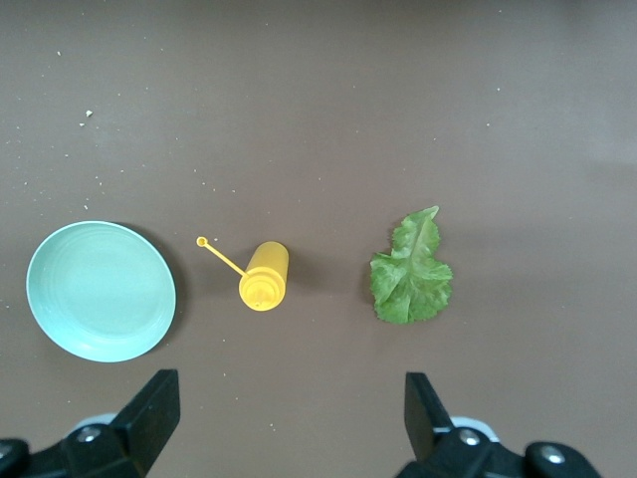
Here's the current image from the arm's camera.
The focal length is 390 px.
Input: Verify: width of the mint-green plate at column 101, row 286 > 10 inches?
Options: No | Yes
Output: No
